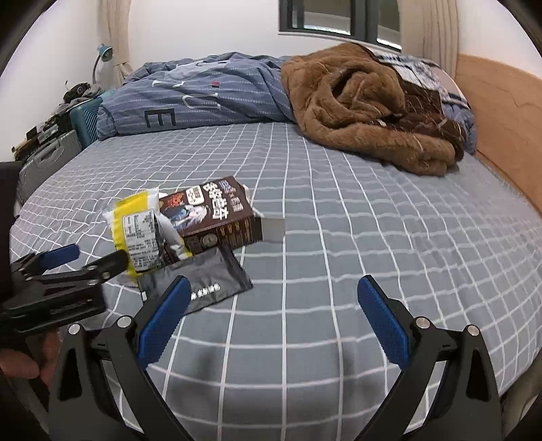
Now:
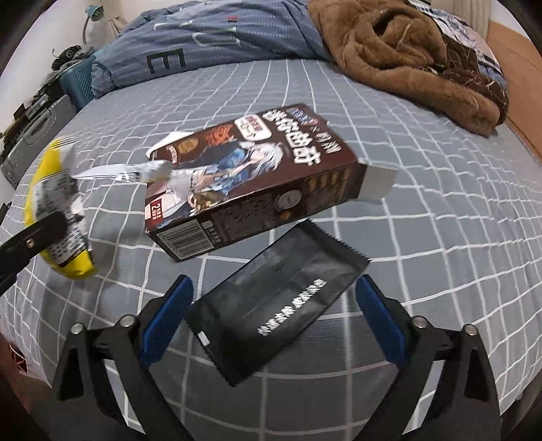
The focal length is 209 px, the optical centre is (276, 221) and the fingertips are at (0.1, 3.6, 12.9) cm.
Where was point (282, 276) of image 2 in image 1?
[196, 275]
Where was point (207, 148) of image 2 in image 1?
[167, 208]
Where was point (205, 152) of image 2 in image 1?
[166, 210]
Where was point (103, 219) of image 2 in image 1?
[102, 244]
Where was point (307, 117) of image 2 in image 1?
[230, 187]
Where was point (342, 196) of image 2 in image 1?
[250, 238]
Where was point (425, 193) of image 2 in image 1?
[329, 235]
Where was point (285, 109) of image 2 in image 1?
[217, 181]
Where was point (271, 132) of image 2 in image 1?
[204, 199]
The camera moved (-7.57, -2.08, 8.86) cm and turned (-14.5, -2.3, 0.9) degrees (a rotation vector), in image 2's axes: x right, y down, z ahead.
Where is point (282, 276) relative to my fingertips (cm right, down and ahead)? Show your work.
In image 1: (196, 275)
Lens distortion: too large to triangulate
Depth by eye: about 13.2 cm
Right of the camera = (x - centre x) * depth / focal length = (282 - 276) * 13.2 / 209 = 0.4 cm
Down from the camera = (y - centre y) * depth / focal length = (276 - 221) * 13.2 / 209 = 3.5 cm
From the fingertips = (right, down, depth) - fingertips = (0.4, 3.5, 13.2) - (0.1, 3.6, 12.9) = (0.3, -0.1, 0.3) cm
Would closing now pinch that exact spot? yes
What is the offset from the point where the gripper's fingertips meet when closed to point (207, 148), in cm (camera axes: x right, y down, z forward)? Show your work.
In image 1: (167, 208)
Lens distortion: too large to triangulate
Depth by eye: about 14.2 cm
Right of the camera: about -5.1 cm
Down from the camera: about -5.4 cm
From the fingertips = (right, down, depth) - fingertips = (-5.1, -5.4, 14.2) - (0.1, 3.6, 12.9) = (-5.2, -9.0, 1.3) cm
Would closing now pinch that exact spot? no
